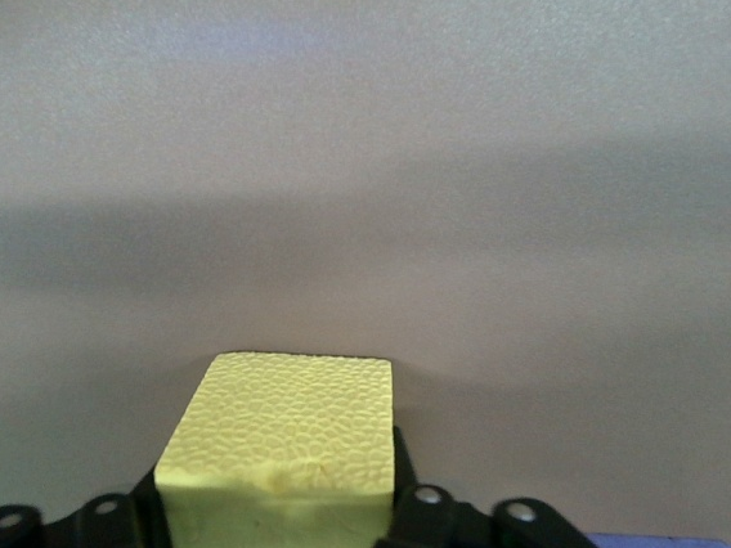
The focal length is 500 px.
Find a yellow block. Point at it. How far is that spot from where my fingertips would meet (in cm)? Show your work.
Where the fingertips would meet: at (289, 448), depth: about 16.4 cm
Yellow block: at (274, 471), depth: about 11.7 cm
Ahead = object depth - fingertip depth = 11.7 - 16.4 = -4.7 cm
Right of the fingertips: about 0.0 cm
Down from the fingertips: about -1.1 cm
Straight-line distance = sqrt(ahead^2 + right^2 + down^2) = sqrt((-4.7)^2 + 0.0^2 + (-1.1)^2) = 4.8 cm
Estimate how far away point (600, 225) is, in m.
0.15
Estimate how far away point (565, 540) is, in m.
0.10
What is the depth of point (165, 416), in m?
0.18
